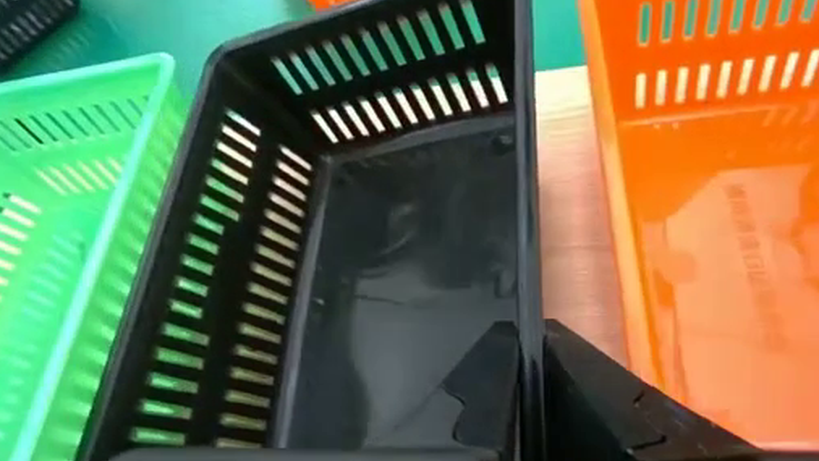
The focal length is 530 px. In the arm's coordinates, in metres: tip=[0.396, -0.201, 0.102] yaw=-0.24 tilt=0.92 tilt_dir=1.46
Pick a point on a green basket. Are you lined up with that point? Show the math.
Green basket: pixel (67, 136)
Going straight down, the gripper lands at: (525, 340)
Error right in the image: about -0.178 m
Error up in the image: about 0.105 m
Image right, in the arm's axes = (cos(yaw), sin(yaw)) = (cos(-0.24), sin(-0.24)) = (0.971, -0.238)
Image up, in the arm's axes = (-sin(yaw), cos(yaw)) = (0.238, 0.971)
Move = error right * image right + error up * image up = -0.178 * (0.971, -0.238) + 0.105 * (0.238, 0.971) = (-0.148, 0.144) m
Goal = tip + move = (0.396, -0.201) + (-0.148, 0.144) = (0.248, -0.057) m
Distance to move = sqrt((-0.148)^2 + 0.144^2) = 0.206 m
Lined up (within 0.02 m)? 0.206 >= 0.02, so no
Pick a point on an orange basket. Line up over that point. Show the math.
Orange basket: pixel (789, 70)
Going straight down, the gripper lands at: (525, 340)
Error right in the image: about 0.094 m
Error up in the image: about 0.108 m
Image right, in the arm's axes = (cos(yaw), sin(yaw)) = (cos(-0.24), sin(-0.24)) = (0.971, -0.238)
Image up, in the arm's axes = (-sin(yaw), cos(yaw)) = (0.238, 0.971)
Move = error right * image right + error up * image up = 0.094 * (0.971, -0.238) + 0.108 * (0.238, 0.971) = (0.117, 0.082) m
Goal = tip + move = (0.396, -0.201) + (0.117, 0.082) = (0.513, -0.119) m
Distance to move = sqrt(0.117^2 + 0.082^2) = 0.143 m
Lined up before moving (within 0.02 m)? 0.143 >= 0.02, so no
